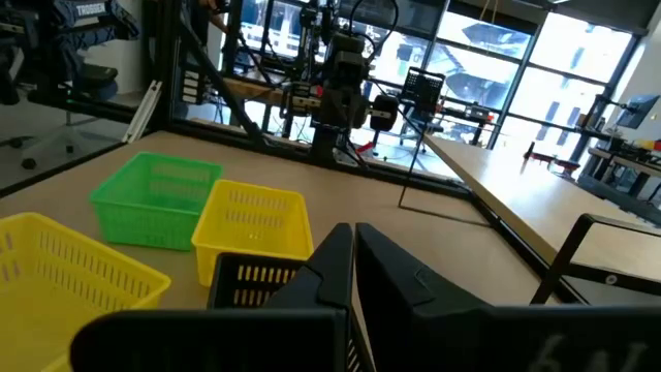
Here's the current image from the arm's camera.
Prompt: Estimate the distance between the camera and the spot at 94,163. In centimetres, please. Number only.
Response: 51.6

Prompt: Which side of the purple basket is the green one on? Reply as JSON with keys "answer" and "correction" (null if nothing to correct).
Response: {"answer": "left and slightly behind", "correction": "the basket next to the green one is yellow, not purple"}

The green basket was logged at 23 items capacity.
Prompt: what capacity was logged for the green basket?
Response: 23 items

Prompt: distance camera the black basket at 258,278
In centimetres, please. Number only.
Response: 31.6

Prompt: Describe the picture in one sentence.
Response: A wrist-level view past dark gripper fingers shows plastic baskets on a tan tabletop, with robot equipment and tall windows behind.

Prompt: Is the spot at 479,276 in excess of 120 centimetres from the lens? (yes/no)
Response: No

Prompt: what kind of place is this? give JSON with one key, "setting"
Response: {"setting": "indoor robotics lab or workshop with large windows"}

